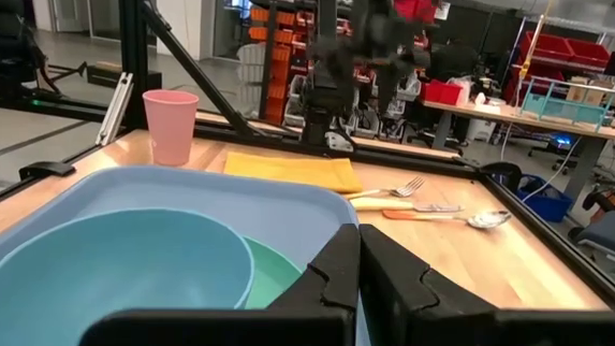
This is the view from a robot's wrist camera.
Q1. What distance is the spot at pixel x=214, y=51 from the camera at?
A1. about 498.9 cm

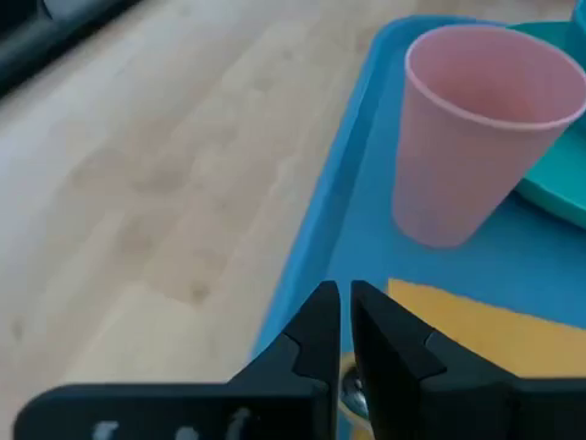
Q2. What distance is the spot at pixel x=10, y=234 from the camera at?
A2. about 25.6 cm

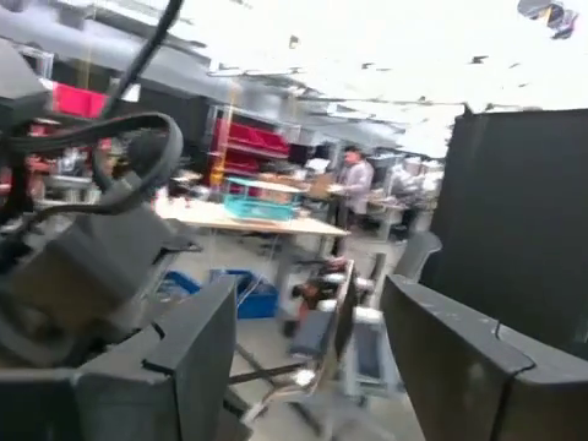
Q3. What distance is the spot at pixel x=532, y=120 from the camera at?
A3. about 189.7 cm

